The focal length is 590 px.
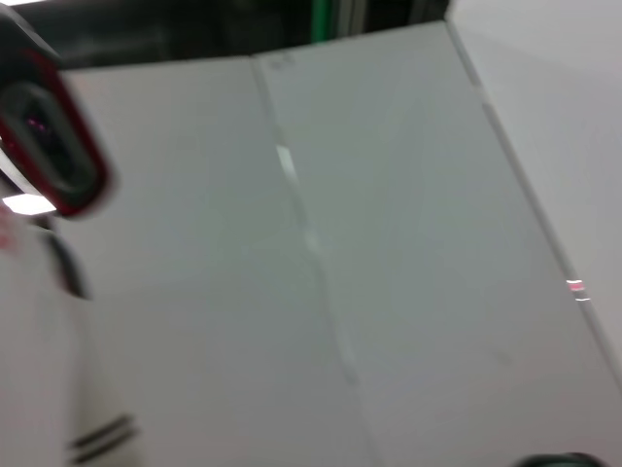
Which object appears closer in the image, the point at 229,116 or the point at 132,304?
the point at 132,304

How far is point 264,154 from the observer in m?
1.02

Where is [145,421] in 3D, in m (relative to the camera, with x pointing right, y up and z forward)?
(-0.240, -0.261, 0.828)

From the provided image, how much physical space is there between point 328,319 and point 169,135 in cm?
41.9

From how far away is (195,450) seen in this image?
82.0 centimetres

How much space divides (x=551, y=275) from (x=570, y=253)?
60 mm

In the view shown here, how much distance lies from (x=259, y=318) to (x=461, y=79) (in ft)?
1.96

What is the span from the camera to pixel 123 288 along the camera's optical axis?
0.91 m

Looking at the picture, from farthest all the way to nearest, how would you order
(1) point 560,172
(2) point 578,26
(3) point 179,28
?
(3) point 179,28 → (1) point 560,172 → (2) point 578,26

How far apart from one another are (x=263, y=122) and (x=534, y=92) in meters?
0.46

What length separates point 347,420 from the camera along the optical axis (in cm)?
85.9

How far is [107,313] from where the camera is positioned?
88.6cm

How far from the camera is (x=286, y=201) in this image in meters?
0.99

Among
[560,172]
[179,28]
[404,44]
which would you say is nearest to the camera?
[560,172]

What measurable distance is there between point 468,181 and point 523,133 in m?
0.13

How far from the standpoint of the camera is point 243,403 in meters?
0.85

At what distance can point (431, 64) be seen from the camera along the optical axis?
112.5 centimetres

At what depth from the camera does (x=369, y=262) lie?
0.96 m

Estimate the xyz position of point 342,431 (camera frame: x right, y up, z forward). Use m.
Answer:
(0.036, -0.283, 0.852)

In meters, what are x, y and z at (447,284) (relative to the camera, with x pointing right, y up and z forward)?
(0.210, -0.080, 0.954)

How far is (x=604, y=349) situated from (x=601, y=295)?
87 mm

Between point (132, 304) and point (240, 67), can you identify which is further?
point (240, 67)
